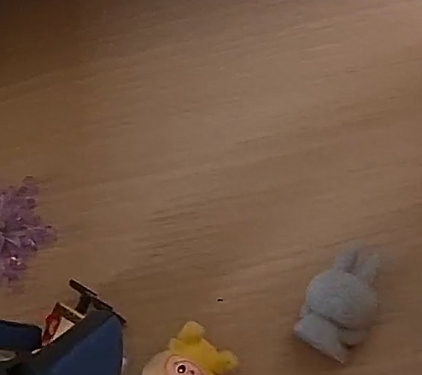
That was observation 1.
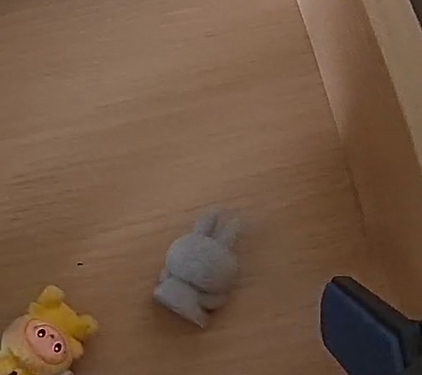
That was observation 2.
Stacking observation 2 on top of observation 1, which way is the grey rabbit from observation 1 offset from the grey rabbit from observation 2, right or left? right
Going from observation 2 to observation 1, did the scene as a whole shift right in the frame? yes
